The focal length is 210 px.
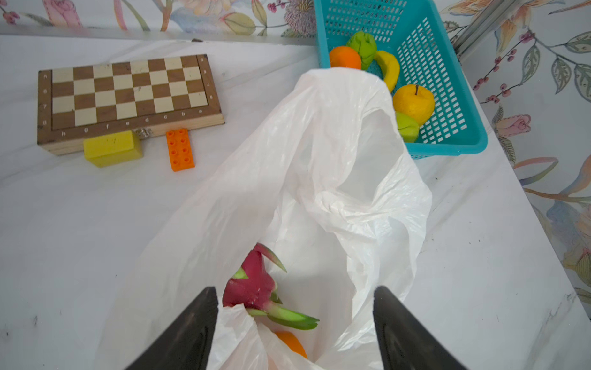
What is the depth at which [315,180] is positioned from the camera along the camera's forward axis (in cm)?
18.8

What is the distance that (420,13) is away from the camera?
0.45 metres

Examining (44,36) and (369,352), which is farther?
(44,36)

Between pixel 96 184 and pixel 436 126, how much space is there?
573 mm

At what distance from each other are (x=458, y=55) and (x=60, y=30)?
3.087ft

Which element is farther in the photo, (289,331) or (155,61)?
(155,61)

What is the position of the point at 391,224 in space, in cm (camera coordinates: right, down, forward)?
(9.8, 3.7, 22.1)

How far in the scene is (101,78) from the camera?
1.076 feet

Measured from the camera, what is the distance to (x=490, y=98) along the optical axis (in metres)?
0.56

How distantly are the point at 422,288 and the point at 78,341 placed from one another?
1.543ft

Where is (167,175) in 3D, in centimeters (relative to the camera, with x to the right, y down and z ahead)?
(-19.8, -1.4, 33.3)

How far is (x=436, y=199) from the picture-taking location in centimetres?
41.2

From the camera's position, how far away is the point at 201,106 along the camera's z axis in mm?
346

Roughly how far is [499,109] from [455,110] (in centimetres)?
30.2

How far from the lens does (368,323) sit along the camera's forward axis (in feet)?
0.76

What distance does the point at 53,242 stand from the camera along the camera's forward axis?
28.1cm

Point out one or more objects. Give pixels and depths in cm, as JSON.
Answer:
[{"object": "magenta dragon fruit", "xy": [254, 283], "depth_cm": 25.0}, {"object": "wooden chessboard", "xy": [125, 94], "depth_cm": 32.8}, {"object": "yellow block", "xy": [111, 152], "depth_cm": 30.0}, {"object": "orange block", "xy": [180, 148], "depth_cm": 33.9}]
